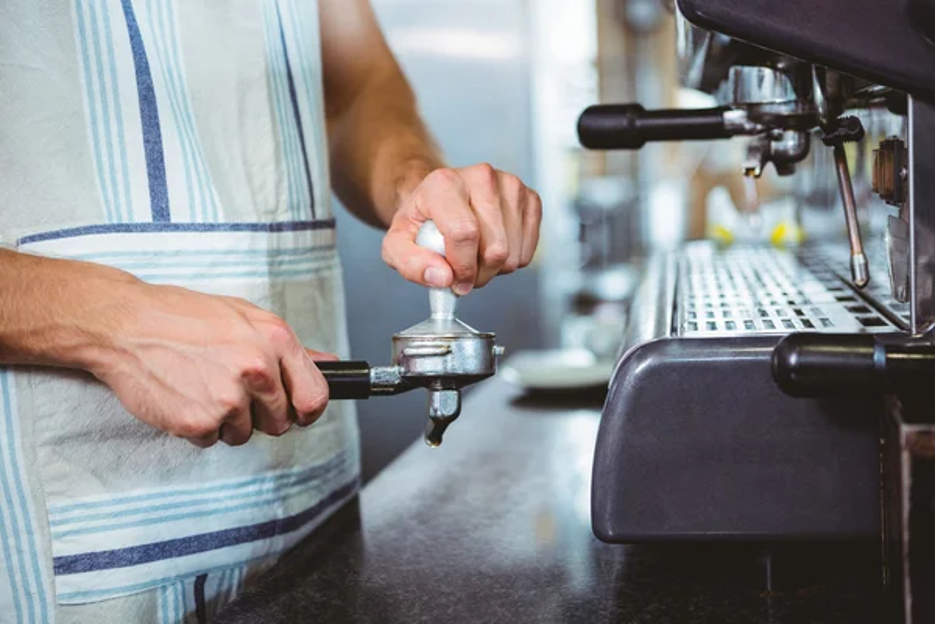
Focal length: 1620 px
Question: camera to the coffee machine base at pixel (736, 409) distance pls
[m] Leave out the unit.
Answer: 1.13

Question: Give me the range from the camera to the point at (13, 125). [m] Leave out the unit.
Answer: 1.33

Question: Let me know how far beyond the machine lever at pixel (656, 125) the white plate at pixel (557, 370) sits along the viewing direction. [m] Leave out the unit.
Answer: 0.84

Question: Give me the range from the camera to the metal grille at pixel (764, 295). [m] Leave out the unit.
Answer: 1.43

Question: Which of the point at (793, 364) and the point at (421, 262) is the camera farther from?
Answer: point at (421, 262)

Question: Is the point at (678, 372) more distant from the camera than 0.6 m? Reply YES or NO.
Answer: YES.

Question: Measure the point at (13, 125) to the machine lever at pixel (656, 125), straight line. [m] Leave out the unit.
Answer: 0.53

